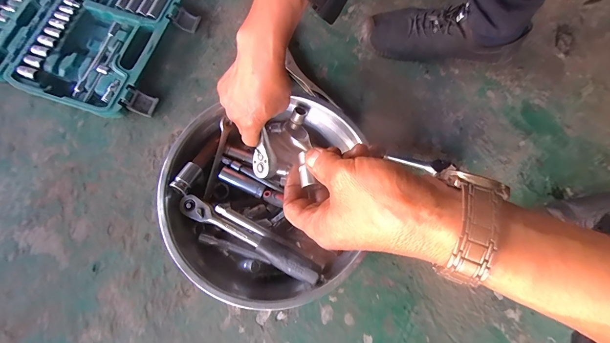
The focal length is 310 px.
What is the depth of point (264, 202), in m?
0.389
